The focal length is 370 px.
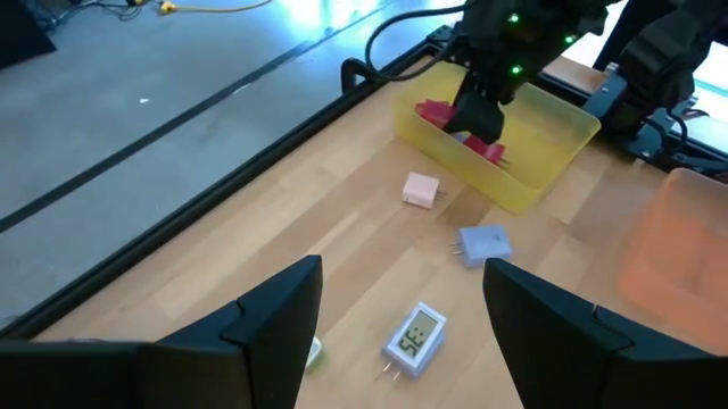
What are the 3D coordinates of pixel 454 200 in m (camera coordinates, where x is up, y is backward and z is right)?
(0.011, -0.523, 0.124)

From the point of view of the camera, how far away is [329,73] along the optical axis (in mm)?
2055

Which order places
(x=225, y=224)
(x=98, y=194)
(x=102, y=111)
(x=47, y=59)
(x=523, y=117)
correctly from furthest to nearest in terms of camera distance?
(x=47, y=59) > (x=102, y=111) > (x=98, y=194) > (x=523, y=117) > (x=225, y=224)

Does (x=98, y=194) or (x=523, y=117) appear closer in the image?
(x=523, y=117)

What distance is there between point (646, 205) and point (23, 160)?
7.585 ft

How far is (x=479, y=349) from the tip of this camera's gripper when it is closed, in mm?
347

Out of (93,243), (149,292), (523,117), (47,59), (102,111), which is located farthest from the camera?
(47,59)

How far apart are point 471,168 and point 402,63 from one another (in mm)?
288

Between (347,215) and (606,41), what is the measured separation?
0.774 m

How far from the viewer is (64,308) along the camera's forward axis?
422 mm

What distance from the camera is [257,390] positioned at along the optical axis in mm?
63

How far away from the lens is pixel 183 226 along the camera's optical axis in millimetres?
490

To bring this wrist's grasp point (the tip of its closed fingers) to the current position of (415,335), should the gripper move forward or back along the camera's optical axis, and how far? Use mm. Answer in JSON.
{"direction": "forward", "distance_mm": 268}

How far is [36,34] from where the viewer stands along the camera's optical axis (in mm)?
2085

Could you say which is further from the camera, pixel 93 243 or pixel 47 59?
pixel 47 59

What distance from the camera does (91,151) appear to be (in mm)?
1714

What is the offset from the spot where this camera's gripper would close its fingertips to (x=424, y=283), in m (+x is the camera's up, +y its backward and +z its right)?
(-0.073, -0.342, 0.060)

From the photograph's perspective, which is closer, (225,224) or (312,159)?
(225,224)

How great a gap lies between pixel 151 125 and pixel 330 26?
4.068 feet

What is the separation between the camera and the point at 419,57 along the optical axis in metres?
0.711

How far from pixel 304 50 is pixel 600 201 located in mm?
2026

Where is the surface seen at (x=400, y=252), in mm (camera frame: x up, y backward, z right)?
(-58, -476, 43)

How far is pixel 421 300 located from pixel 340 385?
5.17 inches

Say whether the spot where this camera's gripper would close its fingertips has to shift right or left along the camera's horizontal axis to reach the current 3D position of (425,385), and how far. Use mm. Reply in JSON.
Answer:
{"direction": "right", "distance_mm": 52}

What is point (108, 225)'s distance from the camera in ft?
4.852

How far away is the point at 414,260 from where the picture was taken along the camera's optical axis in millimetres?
470

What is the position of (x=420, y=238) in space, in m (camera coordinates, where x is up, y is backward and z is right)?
(-0.040, -0.488, 0.070)
